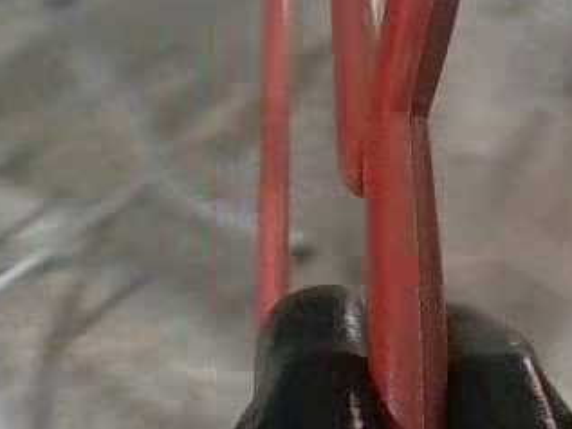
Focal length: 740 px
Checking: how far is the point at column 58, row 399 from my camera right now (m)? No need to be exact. ~0.94 m
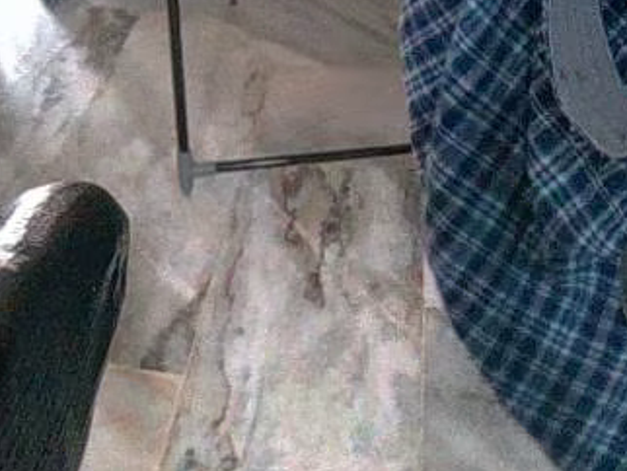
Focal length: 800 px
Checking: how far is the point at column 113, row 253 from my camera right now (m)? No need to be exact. ~0.10 m
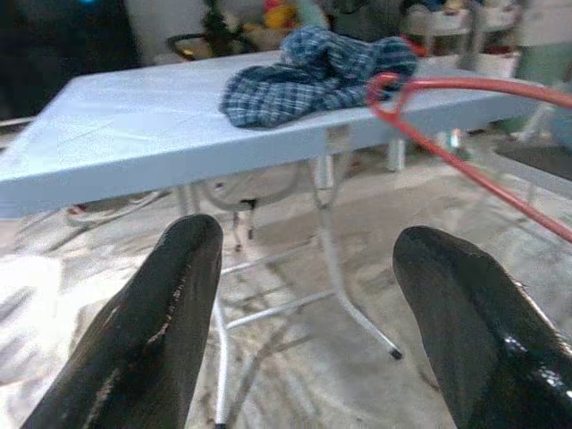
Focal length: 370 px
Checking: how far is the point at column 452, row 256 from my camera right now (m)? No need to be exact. ~0.08 m
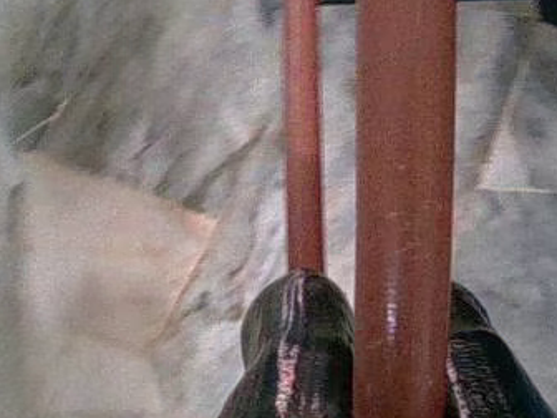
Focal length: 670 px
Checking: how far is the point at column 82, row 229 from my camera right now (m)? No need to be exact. ~0.93 m
